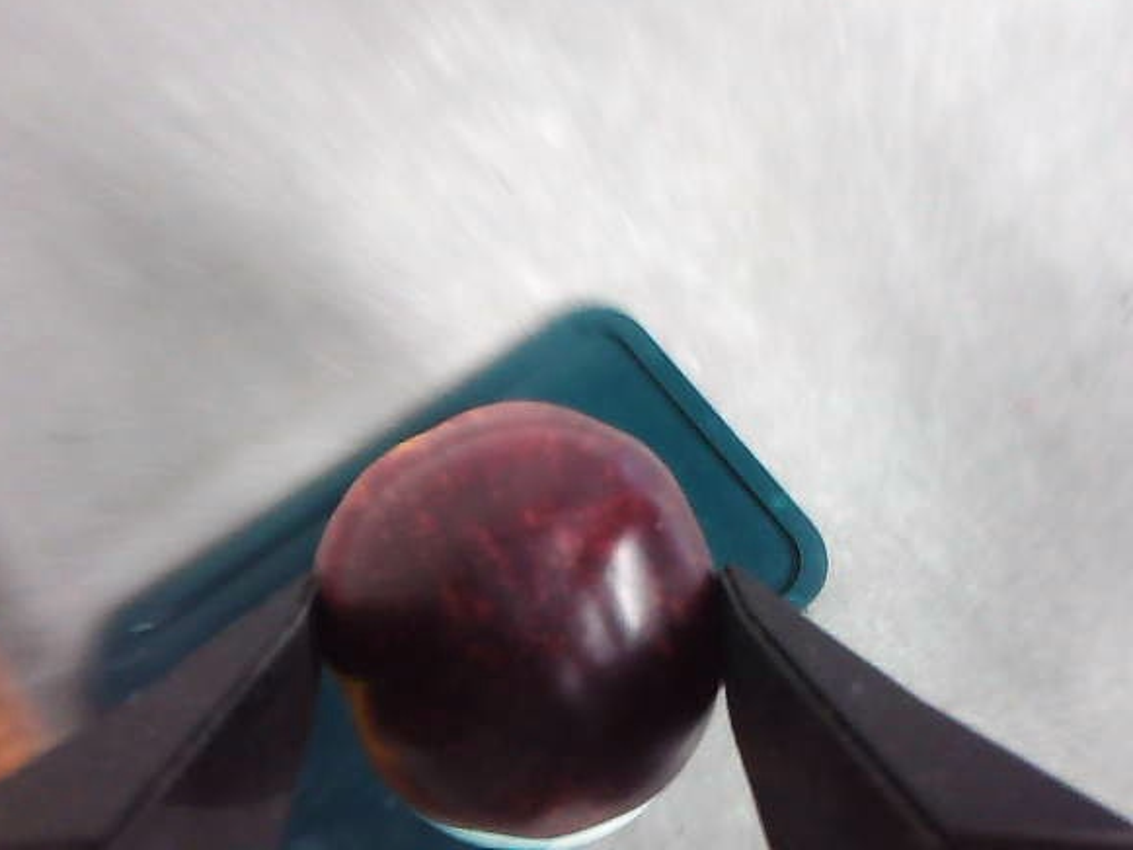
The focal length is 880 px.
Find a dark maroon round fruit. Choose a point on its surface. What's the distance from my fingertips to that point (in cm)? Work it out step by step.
Where the fingertips would meet: at (530, 595), depth ≈ 12.3 cm
Dark maroon round fruit: at (515, 568), depth ≈ 11.0 cm
Ahead = object depth - fingertip depth = 11.0 - 12.3 = -1.3 cm
Right of the fingertips ≈ -0.2 cm
Down from the fingertips ≈ -0.7 cm
Straight-line distance = √(ahead² + right² + down²) = √((-1.3)² + (-0.2)² + (-0.7)²) = 1.5 cm
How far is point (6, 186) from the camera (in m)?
0.389
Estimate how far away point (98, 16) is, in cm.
42.5
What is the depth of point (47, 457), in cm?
35.2
